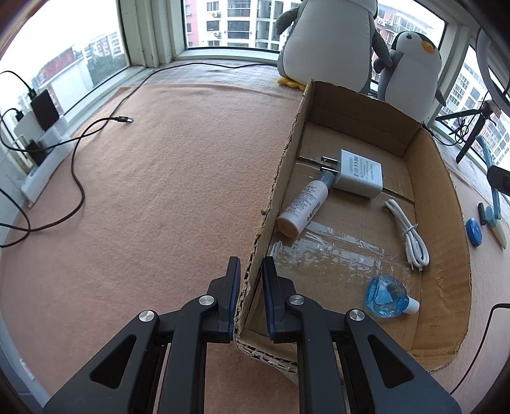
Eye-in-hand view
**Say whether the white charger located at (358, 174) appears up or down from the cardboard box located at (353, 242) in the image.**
up

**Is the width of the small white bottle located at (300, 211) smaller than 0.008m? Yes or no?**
no

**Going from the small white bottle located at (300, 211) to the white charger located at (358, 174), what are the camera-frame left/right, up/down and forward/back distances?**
right: 0.063m, up: 0.034m, forward: 0.020m

